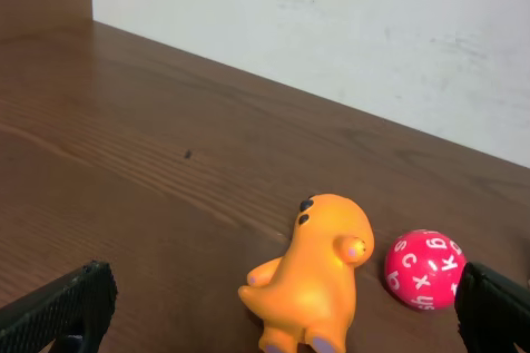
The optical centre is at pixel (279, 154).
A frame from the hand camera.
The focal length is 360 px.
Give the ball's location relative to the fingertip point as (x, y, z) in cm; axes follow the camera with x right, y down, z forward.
(11.5, 5.0, 18.7)
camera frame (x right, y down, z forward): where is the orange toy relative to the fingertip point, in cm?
(1.3, 5.1, 12.6)
